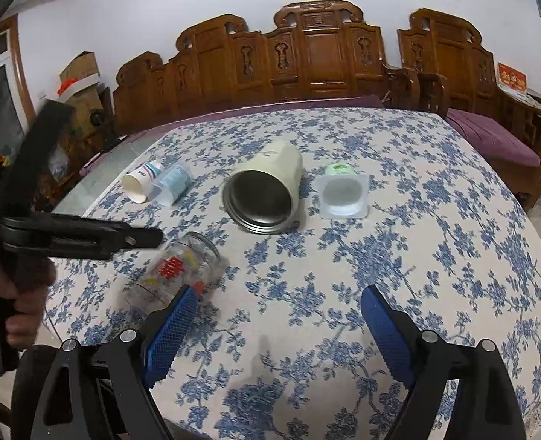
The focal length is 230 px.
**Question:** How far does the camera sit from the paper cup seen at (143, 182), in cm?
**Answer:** Roughly 41.0 centimeters

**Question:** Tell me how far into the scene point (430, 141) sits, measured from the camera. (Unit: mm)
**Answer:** Roughly 426 millimeters

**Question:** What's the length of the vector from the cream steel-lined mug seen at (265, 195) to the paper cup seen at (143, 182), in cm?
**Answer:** Roughly 27.6 centimeters

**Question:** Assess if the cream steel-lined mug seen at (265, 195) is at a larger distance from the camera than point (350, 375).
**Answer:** Yep

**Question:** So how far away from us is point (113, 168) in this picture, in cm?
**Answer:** Roughly 69.1 centimeters

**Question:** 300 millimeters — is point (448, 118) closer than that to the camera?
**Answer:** Nope

